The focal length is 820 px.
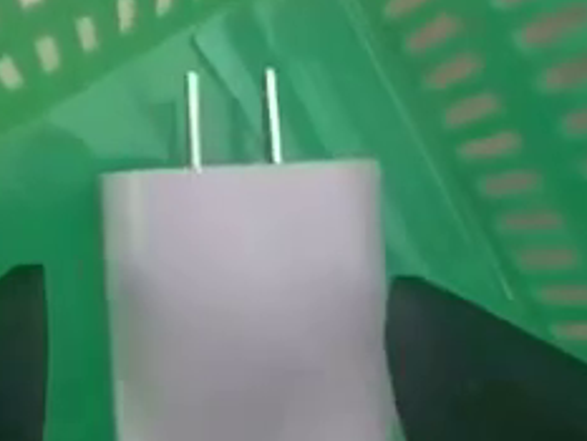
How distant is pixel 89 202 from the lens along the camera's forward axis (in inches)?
5.48

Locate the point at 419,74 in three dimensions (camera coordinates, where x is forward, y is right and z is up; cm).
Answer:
(15.0, 2.2, 2.6)

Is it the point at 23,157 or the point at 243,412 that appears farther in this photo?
the point at 23,157

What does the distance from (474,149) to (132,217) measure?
65 mm

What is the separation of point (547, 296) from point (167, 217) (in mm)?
72

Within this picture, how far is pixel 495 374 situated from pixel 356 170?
43 mm

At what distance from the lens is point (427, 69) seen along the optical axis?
147 mm

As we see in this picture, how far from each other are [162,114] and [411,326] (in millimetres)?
64

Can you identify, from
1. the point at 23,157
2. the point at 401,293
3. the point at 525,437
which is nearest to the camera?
the point at 525,437

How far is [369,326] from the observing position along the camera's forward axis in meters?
0.119

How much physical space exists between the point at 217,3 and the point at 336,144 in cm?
3.3

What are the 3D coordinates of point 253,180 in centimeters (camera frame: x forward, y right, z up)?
(11.7, -0.6, 0.6)

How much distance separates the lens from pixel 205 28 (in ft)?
0.475

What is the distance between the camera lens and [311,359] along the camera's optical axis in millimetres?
117

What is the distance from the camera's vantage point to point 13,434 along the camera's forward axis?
82 millimetres

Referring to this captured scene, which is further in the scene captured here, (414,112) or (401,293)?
(414,112)

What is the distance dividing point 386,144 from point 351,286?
4.2 centimetres

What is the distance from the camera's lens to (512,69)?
132mm

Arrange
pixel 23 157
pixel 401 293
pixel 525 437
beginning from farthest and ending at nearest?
1. pixel 23 157
2. pixel 401 293
3. pixel 525 437

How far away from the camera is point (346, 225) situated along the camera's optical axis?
11.9 centimetres

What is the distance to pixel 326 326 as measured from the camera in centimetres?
11.7

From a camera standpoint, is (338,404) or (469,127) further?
(469,127)

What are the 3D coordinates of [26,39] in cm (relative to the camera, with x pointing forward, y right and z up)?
(11.3, -3.8, 2.6)
